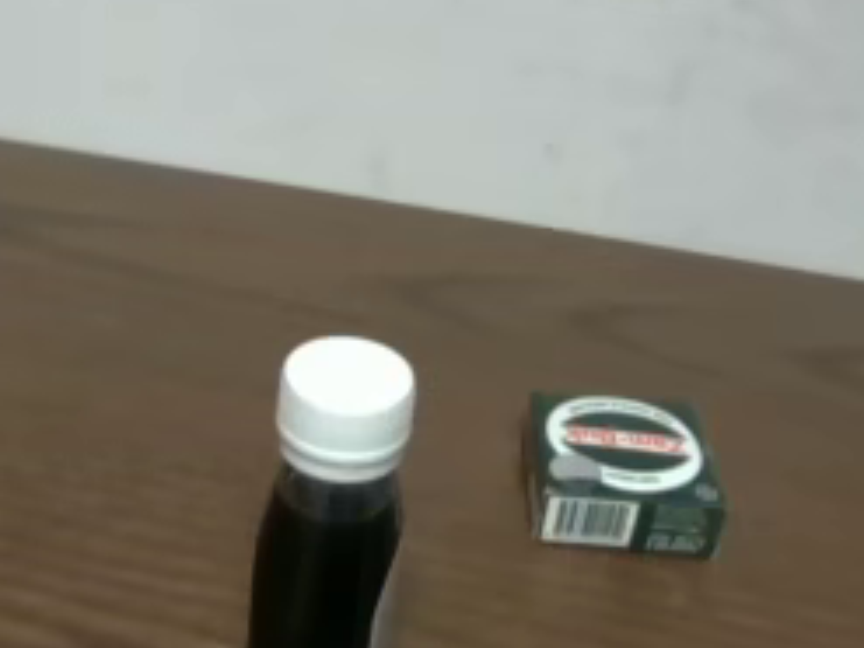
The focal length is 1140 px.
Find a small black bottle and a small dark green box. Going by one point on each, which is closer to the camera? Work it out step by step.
Small black bottle: pixel (327, 548), depth ≈ 25.8 cm
Small dark green box: pixel (624, 481), depth ≈ 38.1 cm
Comparison: 25.8 < 38.1
Closer to the camera: small black bottle
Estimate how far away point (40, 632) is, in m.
0.322
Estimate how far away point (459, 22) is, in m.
0.557
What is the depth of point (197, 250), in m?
0.531
